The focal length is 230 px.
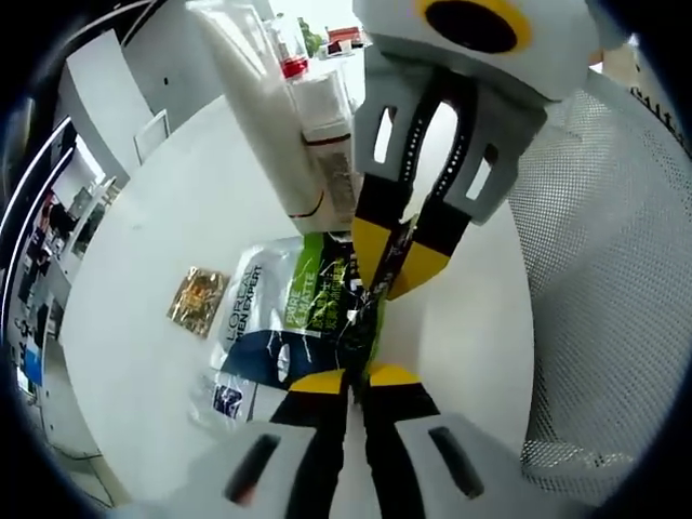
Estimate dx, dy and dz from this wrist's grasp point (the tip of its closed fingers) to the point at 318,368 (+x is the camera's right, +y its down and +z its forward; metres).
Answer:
(-0.018, 0.018, 0.006)

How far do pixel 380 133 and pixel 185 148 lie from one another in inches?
25.10

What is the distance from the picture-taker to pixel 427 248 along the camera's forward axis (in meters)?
0.10

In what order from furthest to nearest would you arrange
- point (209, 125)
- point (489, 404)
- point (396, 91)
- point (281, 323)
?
point (209, 125), point (281, 323), point (489, 404), point (396, 91)

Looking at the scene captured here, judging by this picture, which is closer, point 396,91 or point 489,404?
point 396,91

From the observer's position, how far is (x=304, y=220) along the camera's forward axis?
161mm

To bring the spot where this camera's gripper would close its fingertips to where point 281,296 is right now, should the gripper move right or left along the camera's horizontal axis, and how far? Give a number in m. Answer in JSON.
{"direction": "left", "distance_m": 0.048}

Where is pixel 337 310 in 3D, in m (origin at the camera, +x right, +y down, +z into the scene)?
(-0.008, 0.034, 0.148)

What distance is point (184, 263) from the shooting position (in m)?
0.20

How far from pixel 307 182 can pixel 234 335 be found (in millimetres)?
124

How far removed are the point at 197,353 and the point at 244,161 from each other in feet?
0.87

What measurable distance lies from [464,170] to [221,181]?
0.31m

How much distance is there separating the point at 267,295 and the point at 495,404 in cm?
17.8

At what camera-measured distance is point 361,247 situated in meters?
0.12

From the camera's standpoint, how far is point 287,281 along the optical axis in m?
0.17

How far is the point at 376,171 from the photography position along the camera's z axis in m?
0.10

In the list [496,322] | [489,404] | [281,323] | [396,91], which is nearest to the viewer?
[396,91]

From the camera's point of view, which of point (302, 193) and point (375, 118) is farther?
point (302, 193)

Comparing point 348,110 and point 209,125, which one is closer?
point 348,110

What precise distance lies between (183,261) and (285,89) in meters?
0.21

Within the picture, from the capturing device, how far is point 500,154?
0.234 feet

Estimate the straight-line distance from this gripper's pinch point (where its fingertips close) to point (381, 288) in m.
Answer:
0.04

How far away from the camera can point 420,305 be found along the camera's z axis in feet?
0.47

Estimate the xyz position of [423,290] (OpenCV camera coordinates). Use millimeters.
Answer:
(49, 21, 147)

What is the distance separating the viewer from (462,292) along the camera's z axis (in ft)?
0.46

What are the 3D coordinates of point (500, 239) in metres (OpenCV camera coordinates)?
(0.120, -0.016, 0.154)

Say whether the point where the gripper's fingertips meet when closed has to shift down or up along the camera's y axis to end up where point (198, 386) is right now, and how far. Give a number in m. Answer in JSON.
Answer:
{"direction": "down", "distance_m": 0.052}
